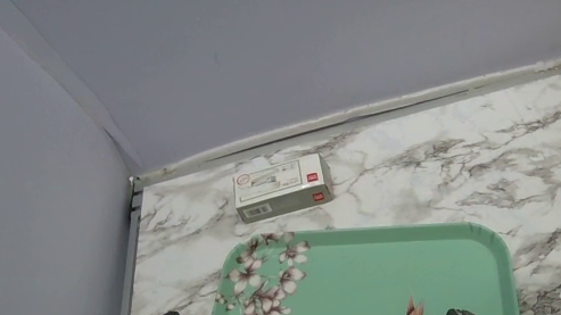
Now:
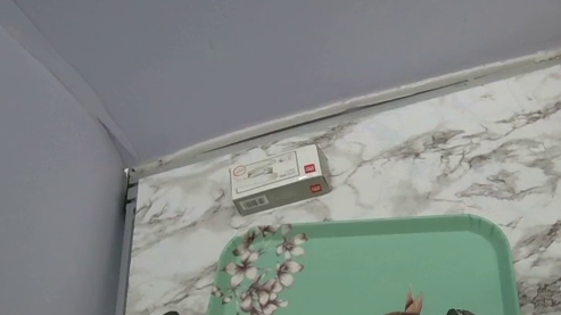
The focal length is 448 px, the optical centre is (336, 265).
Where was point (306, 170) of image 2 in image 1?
[309, 178]
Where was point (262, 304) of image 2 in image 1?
[265, 311]
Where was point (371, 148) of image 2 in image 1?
[373, 157]
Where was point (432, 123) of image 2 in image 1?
[433, 132]
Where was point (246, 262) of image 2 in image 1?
[249, 269]
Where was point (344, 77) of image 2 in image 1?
[346, 87]
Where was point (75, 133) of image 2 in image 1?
[82, 142]
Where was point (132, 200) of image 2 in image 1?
[137, 208]
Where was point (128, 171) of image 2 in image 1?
[132, 179]
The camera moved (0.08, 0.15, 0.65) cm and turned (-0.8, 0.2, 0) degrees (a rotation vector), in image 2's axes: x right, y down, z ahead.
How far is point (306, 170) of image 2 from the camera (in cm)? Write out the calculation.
Match in image 1: (309, 178)
Lens distortion: small
With the camera's turn undone = (309, 178) rotated by (0.8, -0.2, 0) degrees = (307, 171)
Disparity in x = 307 - 306 = 1 px, too small to triangulate
Depth: about 51.6 cm
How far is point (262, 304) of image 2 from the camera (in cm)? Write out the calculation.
Match in image 1: (265, 311)
Lens distortion: small
With the camera's turn undone = (265, 311) rotated by (0.8, -0.2, 0) degrees = (263, 305)
Disparity in x = 263 - 262 = 1 px, too small to triangulate
Depth: about 47.3 cm
